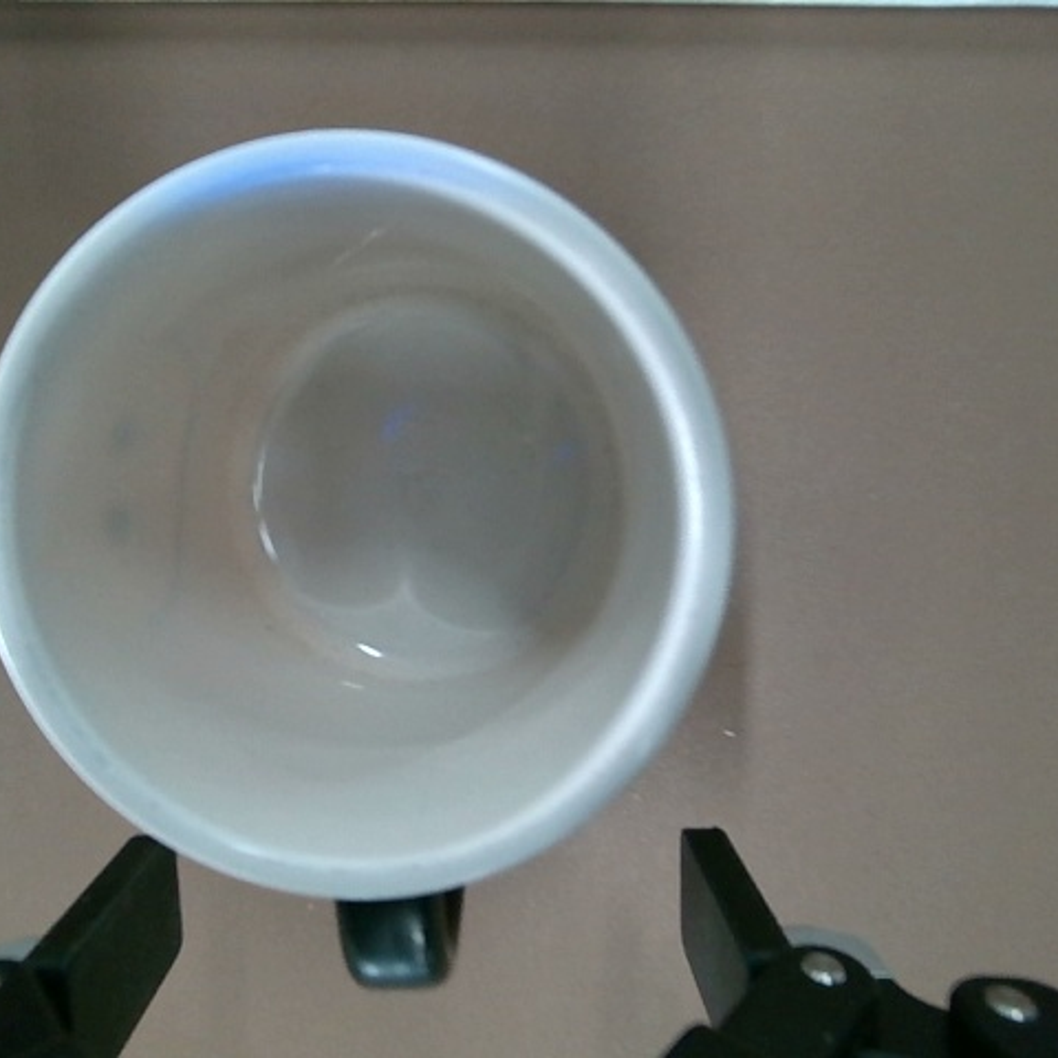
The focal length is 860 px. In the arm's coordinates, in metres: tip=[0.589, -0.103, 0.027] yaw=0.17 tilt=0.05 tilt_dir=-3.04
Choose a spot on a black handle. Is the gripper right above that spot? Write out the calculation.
Black handle: pixel (397, 942)
Going straight down, the gripper lands at: (431, 843)
Error right in the picture ≈ -0.001 m
Error up in the picture ≈ -0.001 m
Picture right, in the arm's axes = (cos(yaw), sin(yaw)) = (cos(0.17), sin(0.17)) = (0.986, 0.169)
Picture up, in the arm's axes = (-sin(yaw), cos(yaw)) = (-0.169, 0.986)
Move = error right * picture right + error up * picture up = -0.001 * (0.986, 0.169) + (-0.001) * (-0.169, 0.986) = (-0.001, -0.001) m
Target = tip + move = (0.589, -0.103) + (-0.001, -0.001) = (0.588, -0.104) m
Length of the move = sqrt((-0.001)^2 + (-0.001)^2) = 0.001 m
Lined up (within 0.02 m)? 0.001 < 0.02, so yes
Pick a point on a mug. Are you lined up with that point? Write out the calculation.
Mug: pixel (353, 490)
Going straight down, the gripper lands at: (431, 843)
Error right in the picture ≈ -0.019 m
Error up in the picture ≈ 0.065 m
Picture right, in the arm's axes = (cos(yaw), sin(yaw)) = (cos(0.17), sin(0.17)) = (0.986, 0.169)
Picture up, in the arm's axes = (-sin(yaw), cos(yaw)) = (-0.169, 0.986)
Move = error right * picture right + error up * picture up = -0.019 * (0.986, 0.169) + 0.065 * (-0.169, 0.986) = (-0.030, 0.061) m
Target = tip + move = (0.589, -0.103) + (-0.030, 0.061) = (0.559, -0.042) m
Length of the move = sqrt((-0.030)^2 + 0.061^2) = 0.068 m
Lined up (within 0.02 m)? 0.068 >= 0.02, so no
